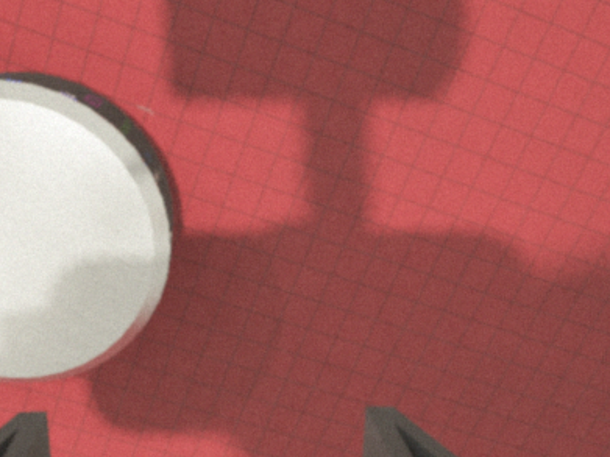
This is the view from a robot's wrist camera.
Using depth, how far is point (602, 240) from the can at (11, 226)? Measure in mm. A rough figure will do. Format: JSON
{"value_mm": 185}
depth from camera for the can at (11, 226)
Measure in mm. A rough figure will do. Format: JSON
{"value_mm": 171}
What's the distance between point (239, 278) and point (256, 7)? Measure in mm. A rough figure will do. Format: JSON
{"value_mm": 83}
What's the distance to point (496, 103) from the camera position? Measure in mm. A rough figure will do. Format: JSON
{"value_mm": 218}
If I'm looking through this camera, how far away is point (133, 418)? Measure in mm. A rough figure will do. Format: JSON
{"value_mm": 232}
